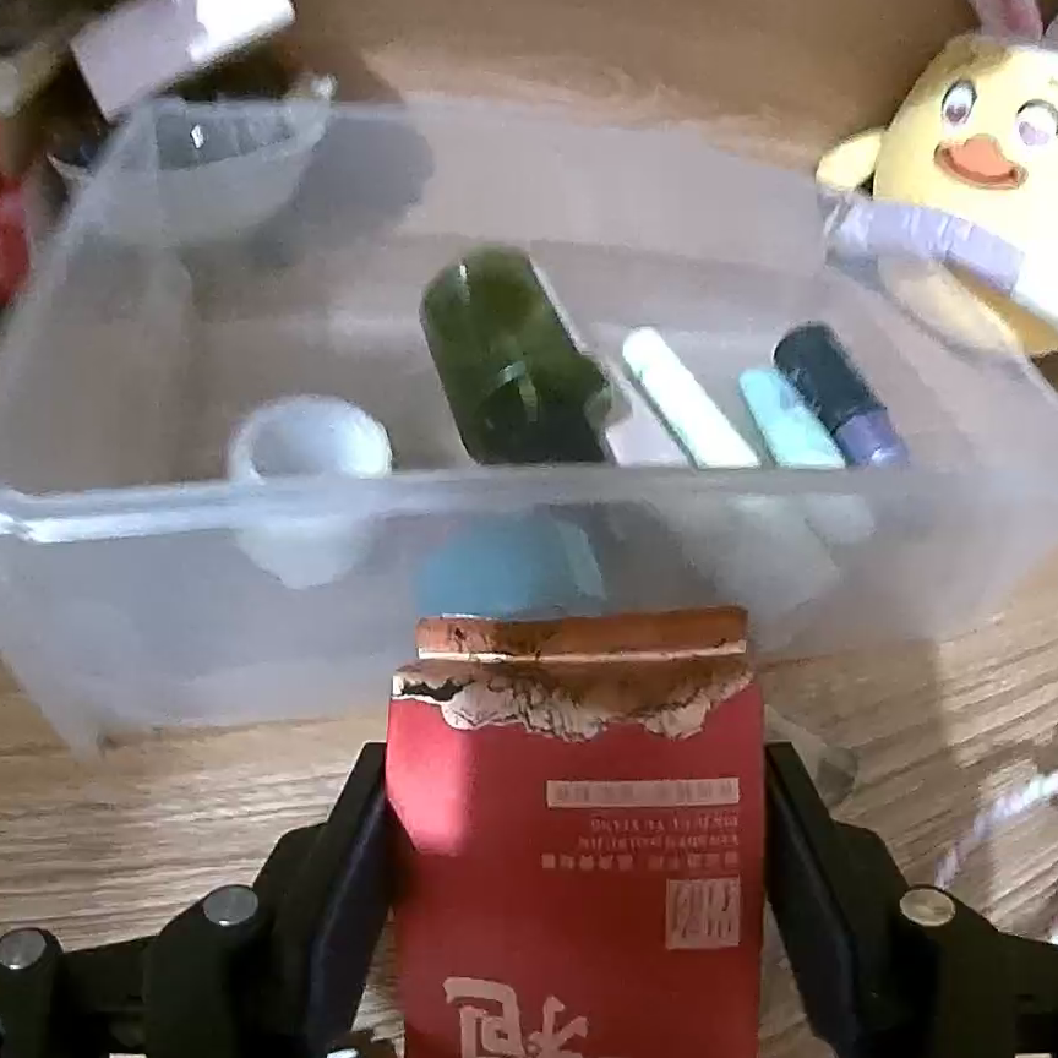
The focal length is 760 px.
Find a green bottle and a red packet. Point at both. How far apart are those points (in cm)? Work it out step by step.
Green bottle: at (516, 363), depth ≈ 17.8 cm
Red packet: at (583, 956), depth ≈ 9.6 cm
Difference in the image plane ≈ 10.6 cm
Depth difference = 17.8 − 9.6 = 8.2 cm
Distance = √(difference in the image plane² + depth difference²) = √(10.6² + 8.2²) = 13.4 cm
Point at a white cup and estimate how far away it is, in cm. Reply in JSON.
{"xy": [310, 448], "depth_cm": 16.8}
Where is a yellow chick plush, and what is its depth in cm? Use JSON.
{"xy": [1012, 185], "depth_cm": 27.4}
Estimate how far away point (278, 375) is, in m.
0.216
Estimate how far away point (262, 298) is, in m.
0.227
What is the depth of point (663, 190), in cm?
23.7
